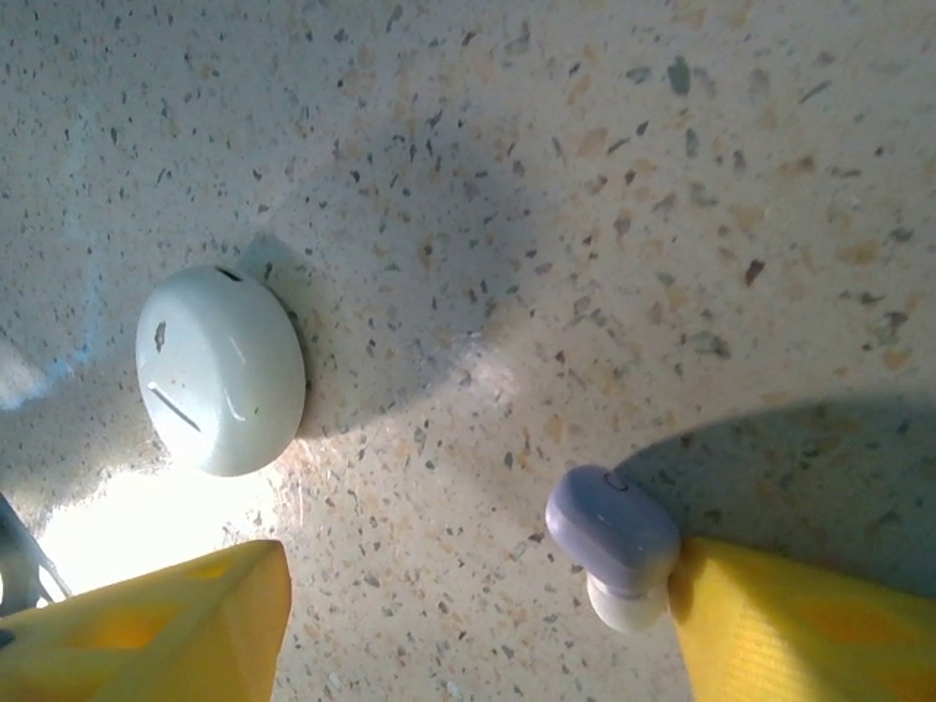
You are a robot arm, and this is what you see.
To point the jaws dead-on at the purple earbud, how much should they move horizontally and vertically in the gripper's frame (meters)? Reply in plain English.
0.020 metres to the right and 0.011 metres up, then it's aligned.
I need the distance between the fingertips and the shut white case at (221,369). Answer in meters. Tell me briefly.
0.067 metres.
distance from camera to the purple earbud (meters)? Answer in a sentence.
The purple earbud sits about 0.084 metres away.
